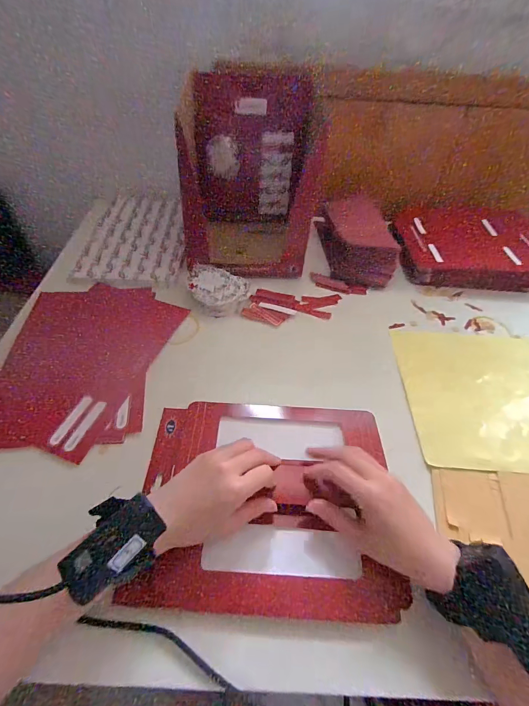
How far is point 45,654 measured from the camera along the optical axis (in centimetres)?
27.3

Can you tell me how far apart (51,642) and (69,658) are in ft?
0.068

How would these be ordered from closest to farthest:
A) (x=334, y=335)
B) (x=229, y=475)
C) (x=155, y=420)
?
(x=229, y=475)
(x=155, y=420)
(x=334, y=335)

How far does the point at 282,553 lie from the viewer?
1.095 ft

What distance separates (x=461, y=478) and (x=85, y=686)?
0.403 metres

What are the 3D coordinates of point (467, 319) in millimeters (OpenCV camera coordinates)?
(331, -57, 569)

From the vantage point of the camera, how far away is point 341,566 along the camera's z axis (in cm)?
32.8

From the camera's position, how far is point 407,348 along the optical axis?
0.524 metres

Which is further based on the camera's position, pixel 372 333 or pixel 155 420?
pixel 372 333

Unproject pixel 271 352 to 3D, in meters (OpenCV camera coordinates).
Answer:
(0.009, -0.002, 0.495)

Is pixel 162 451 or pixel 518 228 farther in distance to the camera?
pixel 518 228

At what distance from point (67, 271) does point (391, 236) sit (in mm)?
569

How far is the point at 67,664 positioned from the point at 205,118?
717 millimetres

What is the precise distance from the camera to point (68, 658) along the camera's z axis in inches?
11.13

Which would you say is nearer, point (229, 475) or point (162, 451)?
point (229, 475)

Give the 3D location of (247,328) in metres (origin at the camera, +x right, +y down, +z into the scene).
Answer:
(-0.026, -0.038, 0.508)

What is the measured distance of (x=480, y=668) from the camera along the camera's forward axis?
28.9 cm

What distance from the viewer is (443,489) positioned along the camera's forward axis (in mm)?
388

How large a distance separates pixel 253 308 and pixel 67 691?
0.451m

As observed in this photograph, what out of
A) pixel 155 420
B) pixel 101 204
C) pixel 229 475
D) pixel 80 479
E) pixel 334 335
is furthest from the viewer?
pixel 101 204

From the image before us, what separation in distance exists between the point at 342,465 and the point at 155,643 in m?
0.231

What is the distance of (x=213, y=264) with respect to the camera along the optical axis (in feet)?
1.860

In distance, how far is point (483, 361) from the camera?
0.524m
